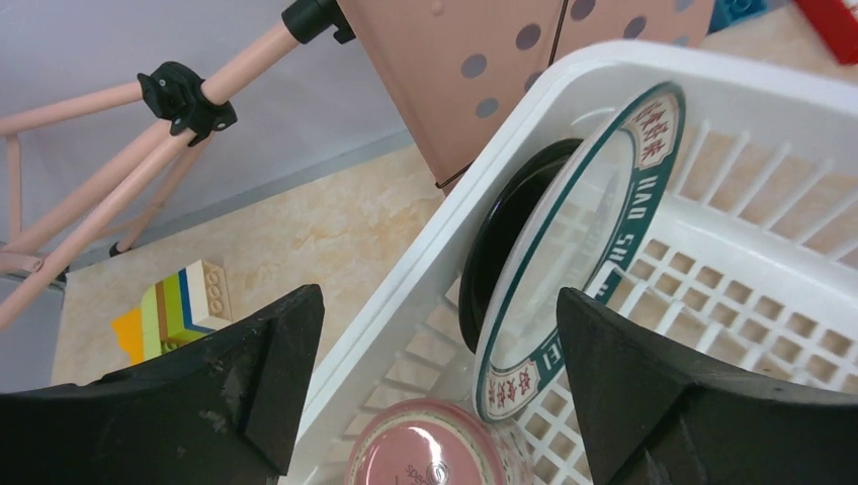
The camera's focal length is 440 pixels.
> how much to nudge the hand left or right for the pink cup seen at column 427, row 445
0.004 meters left
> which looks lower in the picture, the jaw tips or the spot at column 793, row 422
the spot at column 793, row 422
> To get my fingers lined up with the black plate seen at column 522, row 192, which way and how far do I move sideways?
0.047 meters right
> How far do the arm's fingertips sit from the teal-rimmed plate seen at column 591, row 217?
around 0.151 meters
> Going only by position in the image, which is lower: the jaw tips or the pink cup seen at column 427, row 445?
the pink cup seen at column 427, row 445
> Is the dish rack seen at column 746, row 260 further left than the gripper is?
no
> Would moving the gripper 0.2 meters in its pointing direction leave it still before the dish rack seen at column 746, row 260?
no
